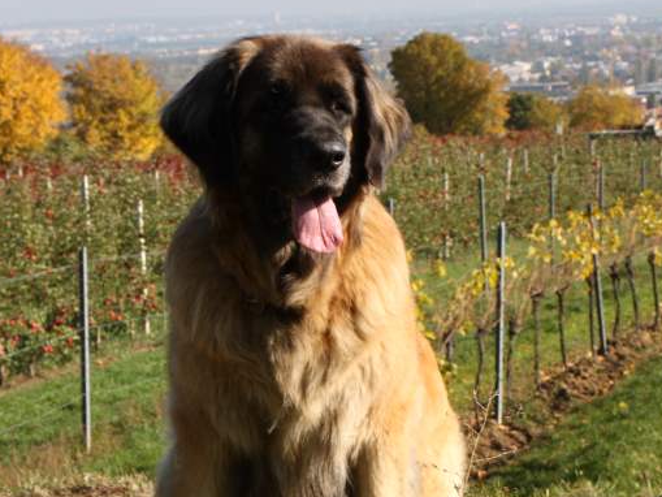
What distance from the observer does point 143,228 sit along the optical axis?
20.9 metres

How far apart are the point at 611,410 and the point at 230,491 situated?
376 inches

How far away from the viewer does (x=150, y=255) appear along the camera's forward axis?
67.6ft

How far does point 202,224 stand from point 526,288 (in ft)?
38.9

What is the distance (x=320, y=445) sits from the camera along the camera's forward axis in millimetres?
3952

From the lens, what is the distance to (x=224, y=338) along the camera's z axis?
3.84 meters

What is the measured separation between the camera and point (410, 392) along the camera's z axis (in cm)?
408

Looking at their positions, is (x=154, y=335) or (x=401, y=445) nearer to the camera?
(x=401, y=445)

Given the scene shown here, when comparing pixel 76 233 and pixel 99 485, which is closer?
pixel 99 485

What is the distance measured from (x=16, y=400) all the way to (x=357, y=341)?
453 inches

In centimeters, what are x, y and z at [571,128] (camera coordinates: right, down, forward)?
(1299, -649, 6806)

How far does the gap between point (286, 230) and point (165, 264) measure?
20.5 inches

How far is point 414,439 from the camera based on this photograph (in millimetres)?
4263

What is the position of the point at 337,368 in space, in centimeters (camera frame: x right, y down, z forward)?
(2, 37, 388)

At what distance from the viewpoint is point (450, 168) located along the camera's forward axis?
3132 centimetres

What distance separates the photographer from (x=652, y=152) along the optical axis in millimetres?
39036

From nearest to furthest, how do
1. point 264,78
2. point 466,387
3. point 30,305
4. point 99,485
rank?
point 264,78 → point 99,485 → point 466,387 → point 30,305

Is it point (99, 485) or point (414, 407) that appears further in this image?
point (99, 485)

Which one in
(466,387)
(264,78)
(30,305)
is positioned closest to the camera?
(264,78)

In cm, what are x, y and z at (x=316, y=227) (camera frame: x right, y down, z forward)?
(-4, -6, 381)

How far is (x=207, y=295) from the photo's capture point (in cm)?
389

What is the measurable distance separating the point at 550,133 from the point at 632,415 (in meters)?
34.8

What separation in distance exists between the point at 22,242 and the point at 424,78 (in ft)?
134
